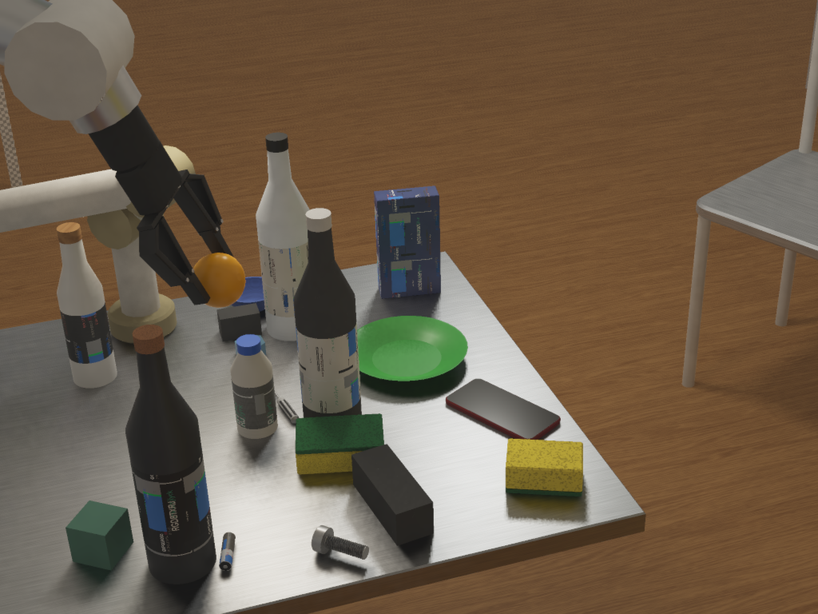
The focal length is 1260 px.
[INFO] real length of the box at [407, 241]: 17 centimetres.
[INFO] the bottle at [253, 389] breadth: 5 centimetres.
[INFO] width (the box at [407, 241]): 10 centimetres.
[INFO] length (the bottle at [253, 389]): 14 centimetres.
